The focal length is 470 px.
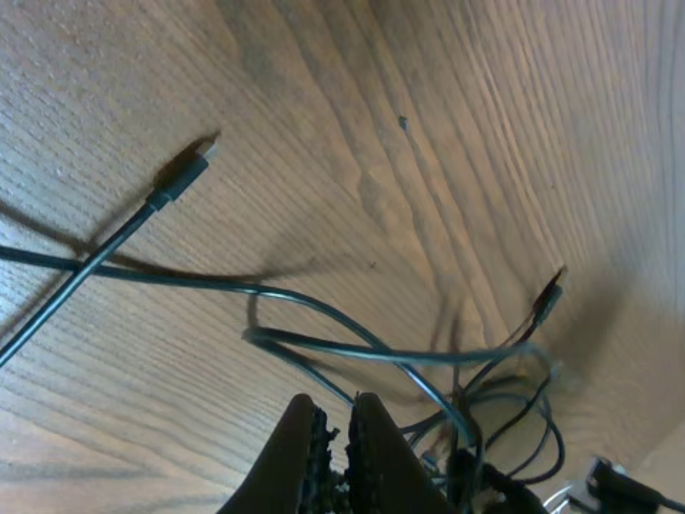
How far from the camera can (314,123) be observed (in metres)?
0.197

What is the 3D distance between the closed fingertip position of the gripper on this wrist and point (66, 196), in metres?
0.131

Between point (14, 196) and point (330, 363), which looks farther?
point (330, 363)

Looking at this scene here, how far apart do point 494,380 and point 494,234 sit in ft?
0.503

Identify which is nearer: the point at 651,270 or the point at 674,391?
the point at 651,270

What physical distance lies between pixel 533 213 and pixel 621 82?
93 millimetres

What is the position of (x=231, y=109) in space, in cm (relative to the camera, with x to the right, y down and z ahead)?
(-4.3, -5.7, 17.8)

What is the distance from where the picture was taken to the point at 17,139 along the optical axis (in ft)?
0.487

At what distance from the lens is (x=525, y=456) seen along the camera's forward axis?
1.659ft

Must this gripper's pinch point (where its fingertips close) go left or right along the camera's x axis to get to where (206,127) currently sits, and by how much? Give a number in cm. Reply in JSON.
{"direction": "left", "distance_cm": 5.0}

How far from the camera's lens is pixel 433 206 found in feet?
0.838

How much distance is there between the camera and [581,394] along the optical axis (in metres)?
0.499

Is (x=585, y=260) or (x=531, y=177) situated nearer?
(x=531, y=177)

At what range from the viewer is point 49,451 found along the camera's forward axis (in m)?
0.211

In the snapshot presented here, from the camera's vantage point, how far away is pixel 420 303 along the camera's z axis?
0.291m

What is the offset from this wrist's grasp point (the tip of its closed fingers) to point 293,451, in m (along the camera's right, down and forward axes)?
(-0.005, -0.004, -0.026)

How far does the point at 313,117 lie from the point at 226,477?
0.721 ft

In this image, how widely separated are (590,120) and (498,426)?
0.286 metres

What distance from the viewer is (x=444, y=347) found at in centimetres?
32.8

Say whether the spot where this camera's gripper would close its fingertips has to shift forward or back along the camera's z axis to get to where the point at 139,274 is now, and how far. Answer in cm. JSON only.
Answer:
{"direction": "forward", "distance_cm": 9.6}

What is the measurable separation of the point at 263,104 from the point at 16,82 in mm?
82

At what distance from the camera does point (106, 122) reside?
0.159 metres

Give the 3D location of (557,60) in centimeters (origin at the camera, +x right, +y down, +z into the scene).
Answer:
(11.5, -10.5, 24.8)

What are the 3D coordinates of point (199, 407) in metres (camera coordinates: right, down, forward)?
(-0.076, 0.080, 0.243)

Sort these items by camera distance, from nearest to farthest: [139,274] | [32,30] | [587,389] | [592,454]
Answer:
[32,30] < [139,274] < [587,389] < [592,454]

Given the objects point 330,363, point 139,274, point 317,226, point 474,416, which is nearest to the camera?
point 139,274

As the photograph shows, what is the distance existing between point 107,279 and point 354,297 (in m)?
0.127
